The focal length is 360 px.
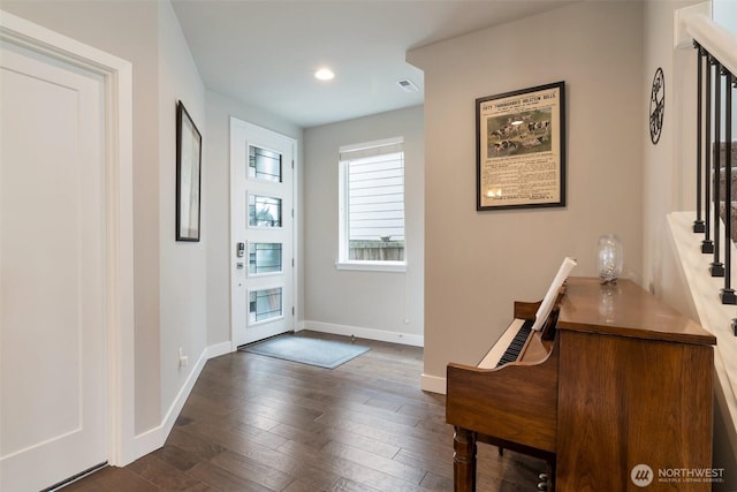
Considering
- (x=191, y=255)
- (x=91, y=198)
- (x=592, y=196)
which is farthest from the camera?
(x=191, y=255)

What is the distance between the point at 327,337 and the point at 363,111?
9.17ft

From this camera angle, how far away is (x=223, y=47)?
284 centimetres

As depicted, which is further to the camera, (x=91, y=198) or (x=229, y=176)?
(x=229, y=176)

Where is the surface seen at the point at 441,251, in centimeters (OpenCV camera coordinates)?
(57, 4, 277)

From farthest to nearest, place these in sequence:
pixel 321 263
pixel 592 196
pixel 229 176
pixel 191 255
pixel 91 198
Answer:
pixel 321 263 > pixel 229 176 > pixel 191 255 > pixel 592 196 > pixel 91 198

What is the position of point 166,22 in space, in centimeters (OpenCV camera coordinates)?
(-126, -139, 221)

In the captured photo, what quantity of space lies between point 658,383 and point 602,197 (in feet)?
5.65

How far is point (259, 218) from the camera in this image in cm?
424

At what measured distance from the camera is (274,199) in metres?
4.44

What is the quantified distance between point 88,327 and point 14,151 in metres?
0.88

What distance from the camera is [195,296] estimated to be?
3.20 m

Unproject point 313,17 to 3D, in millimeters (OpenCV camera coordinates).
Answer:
(-377, -1573, 2451)

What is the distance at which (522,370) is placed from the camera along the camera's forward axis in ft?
3.37

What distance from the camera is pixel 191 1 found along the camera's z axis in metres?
2.28

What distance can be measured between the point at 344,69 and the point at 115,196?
7.16 feet

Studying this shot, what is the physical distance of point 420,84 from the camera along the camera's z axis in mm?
3477

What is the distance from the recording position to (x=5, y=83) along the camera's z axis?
1543 millimetres

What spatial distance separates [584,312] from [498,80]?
2.05m

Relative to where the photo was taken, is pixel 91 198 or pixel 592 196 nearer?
pixel 91 198

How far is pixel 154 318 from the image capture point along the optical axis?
2064mm

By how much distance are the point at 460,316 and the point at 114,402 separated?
2222mm

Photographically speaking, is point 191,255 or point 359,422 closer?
point 359,422
